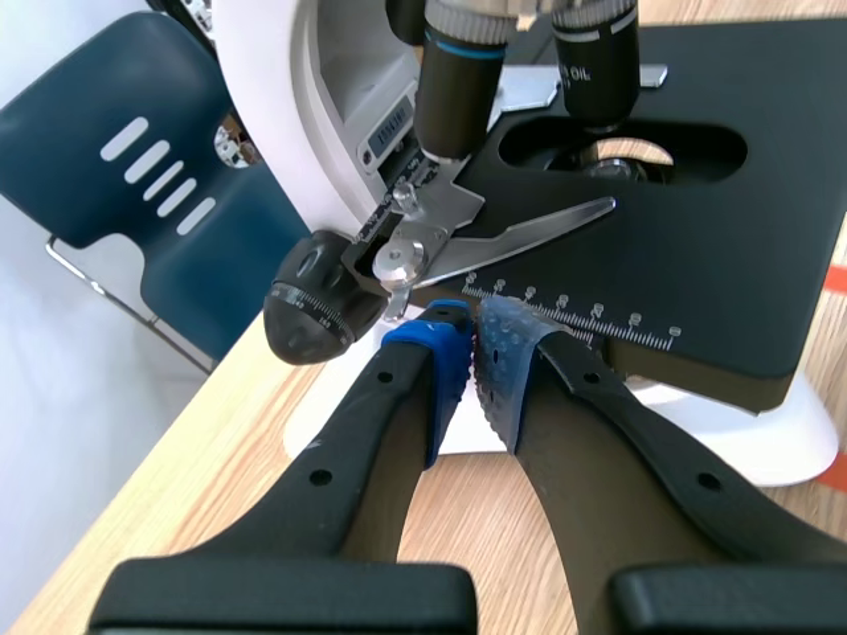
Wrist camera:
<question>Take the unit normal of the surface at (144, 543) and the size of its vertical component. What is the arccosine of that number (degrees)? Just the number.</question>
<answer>0</answer>
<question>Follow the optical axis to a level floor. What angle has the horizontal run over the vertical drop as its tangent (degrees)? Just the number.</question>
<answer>41</answer>
